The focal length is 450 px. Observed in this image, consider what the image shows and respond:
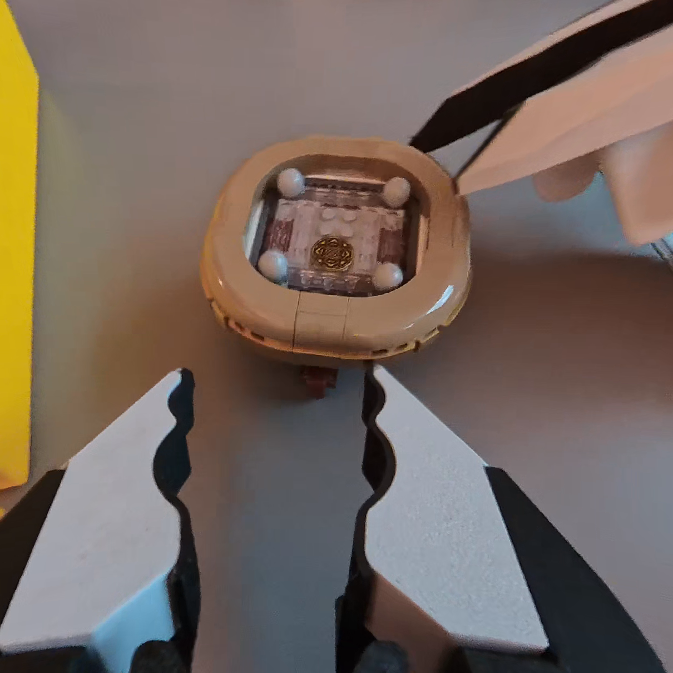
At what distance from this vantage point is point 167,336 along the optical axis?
0.664 ft

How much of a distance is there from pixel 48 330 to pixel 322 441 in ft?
0.458

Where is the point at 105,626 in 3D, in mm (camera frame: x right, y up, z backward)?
(-33, -41, -54)

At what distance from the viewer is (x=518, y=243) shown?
0.793 feet

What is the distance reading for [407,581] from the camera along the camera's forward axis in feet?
0.217

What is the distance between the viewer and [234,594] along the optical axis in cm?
14.7

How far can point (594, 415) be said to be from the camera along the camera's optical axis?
19.5cm

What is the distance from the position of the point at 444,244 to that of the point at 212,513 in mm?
129

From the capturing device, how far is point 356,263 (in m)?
0.168

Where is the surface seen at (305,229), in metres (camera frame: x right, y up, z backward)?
(-0.013, 0.038, -0.175)

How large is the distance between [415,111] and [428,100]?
12 millimetres

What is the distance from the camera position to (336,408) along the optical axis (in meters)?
0.189

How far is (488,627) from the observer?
0.197ft

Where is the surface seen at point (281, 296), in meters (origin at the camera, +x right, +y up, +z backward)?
(-0.019, 0.012, -0.151)

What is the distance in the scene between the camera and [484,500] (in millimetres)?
84
